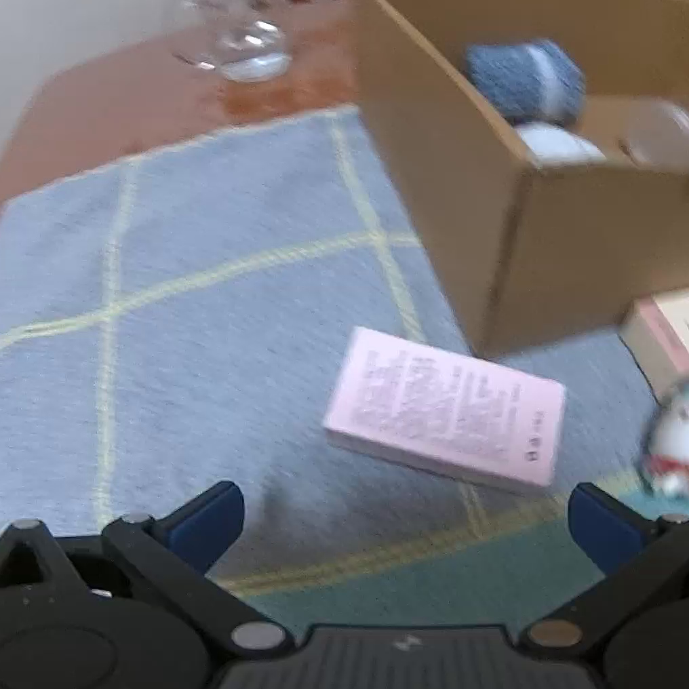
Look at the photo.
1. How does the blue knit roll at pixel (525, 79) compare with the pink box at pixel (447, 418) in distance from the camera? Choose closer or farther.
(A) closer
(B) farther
B
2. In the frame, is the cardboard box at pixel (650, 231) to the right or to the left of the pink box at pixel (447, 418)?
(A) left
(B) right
B
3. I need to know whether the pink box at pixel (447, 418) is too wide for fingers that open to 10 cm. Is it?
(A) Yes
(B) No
B
